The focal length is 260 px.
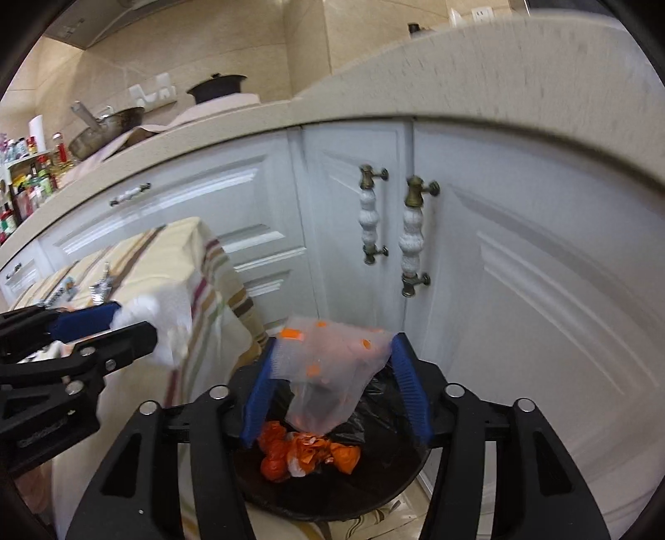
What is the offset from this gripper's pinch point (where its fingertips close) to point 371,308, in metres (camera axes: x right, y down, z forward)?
(0.058, 0.012, 0.289)

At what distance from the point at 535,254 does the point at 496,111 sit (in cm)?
8.9

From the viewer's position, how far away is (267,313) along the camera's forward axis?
0.75 metres

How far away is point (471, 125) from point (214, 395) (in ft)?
0.66

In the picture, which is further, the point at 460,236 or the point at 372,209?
the point at 372,209

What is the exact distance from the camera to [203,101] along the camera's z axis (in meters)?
0.57

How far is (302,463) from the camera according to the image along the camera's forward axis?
258 mm

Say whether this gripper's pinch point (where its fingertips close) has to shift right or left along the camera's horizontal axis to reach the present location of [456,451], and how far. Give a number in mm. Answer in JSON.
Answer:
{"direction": "right", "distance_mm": 31}

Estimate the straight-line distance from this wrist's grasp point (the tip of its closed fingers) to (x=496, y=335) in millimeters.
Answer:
133

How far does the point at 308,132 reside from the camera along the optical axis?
0.47 m

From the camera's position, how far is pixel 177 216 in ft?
1.65

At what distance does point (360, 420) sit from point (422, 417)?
0.987ft

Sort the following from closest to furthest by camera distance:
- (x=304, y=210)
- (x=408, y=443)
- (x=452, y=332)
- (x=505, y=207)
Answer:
(x=505, y=207) < (x=452, y=332) < (x=408, y=443) < (x=304, y=210)

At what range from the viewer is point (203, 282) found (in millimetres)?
282

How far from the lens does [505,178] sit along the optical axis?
124 mm

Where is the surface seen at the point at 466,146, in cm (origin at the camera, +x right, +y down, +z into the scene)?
(9.1, -9.3, 14.3)

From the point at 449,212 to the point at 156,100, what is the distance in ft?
3.69

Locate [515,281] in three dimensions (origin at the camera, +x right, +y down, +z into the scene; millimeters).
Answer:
(123, 2, 144)

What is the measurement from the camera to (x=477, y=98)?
92 mm

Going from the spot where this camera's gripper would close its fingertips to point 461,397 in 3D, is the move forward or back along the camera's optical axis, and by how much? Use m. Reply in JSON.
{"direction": "back", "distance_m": 0.059}

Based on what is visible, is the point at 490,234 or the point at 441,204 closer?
the point at 490,234

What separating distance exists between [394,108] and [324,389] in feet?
0.63

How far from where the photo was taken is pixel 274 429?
0.31m

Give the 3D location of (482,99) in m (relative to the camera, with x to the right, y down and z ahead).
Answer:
(0.074, -0.091, 0.089)

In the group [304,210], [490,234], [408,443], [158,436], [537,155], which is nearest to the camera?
[158,436]

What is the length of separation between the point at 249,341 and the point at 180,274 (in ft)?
0.51

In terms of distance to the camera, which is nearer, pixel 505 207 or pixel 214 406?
pixel 214 406
